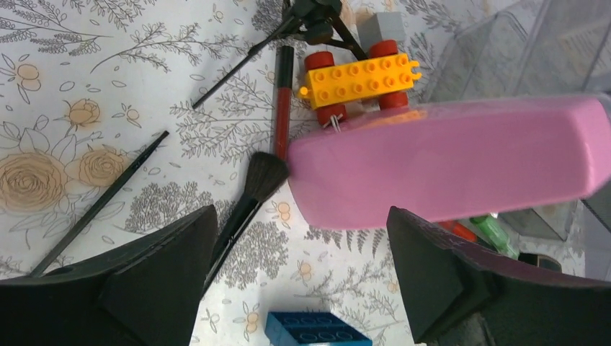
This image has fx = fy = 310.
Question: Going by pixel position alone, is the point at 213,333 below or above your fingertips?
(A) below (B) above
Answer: A

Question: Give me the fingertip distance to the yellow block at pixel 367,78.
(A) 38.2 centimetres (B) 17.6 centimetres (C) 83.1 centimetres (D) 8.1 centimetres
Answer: B

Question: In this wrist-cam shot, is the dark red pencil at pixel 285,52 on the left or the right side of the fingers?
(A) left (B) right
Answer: A

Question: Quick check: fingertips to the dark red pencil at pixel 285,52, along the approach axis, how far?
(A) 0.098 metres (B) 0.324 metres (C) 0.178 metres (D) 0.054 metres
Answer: C

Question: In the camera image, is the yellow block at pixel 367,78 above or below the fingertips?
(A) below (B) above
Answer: B

